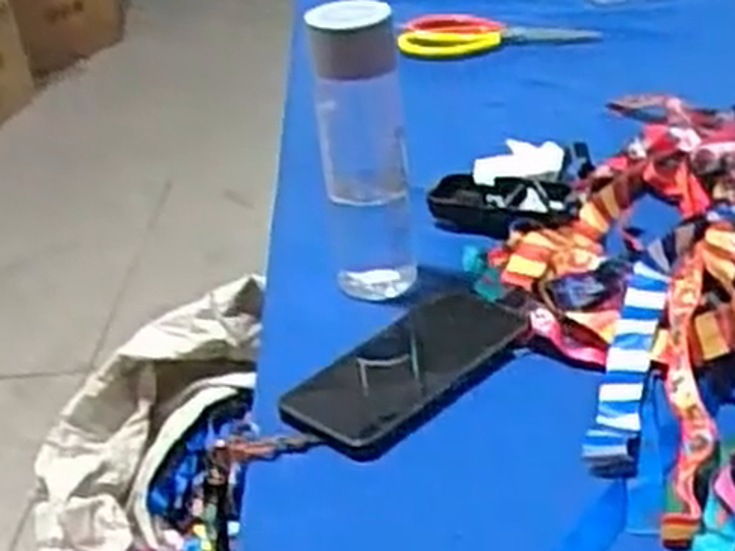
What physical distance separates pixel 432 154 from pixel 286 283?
40.5 cm

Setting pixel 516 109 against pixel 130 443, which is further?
pixel 130 443

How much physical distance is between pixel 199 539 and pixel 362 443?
2.096 feet

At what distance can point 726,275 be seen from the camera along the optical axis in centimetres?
74.3

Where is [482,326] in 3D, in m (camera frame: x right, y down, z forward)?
(0.076, 0.034, 0.765)

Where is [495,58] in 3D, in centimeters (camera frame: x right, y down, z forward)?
(13.3, -22.5, 120.2)

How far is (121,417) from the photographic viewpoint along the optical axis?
138.3 cm

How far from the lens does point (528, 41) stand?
1.236 meters

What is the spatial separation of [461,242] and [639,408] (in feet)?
0.775

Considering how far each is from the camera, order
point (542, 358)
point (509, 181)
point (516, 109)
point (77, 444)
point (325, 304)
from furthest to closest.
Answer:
point (77, 444)
point (516, 109)
point (509, 181)
point (325, 304)
point (542, 358)

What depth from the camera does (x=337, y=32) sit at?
738 millimetres

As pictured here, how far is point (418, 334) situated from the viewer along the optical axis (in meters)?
0.775

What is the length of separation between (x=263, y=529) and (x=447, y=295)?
9.12 inches

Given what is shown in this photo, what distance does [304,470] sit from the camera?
667 mm

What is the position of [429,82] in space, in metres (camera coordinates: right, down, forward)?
(0.064, -0.200, 1.204)

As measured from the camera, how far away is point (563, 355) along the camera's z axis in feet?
2.398

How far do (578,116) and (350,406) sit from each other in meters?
0.543

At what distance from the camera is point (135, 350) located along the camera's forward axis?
137.0 cm

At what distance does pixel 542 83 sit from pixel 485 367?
0.534 m

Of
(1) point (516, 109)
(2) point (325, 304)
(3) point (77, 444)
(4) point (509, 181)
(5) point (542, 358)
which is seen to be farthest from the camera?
(3) point (77, 444)

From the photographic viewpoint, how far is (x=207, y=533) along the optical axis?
4.104 feet

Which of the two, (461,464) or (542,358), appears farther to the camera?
(542,358)

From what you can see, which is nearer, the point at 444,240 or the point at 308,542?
the point at 308,542
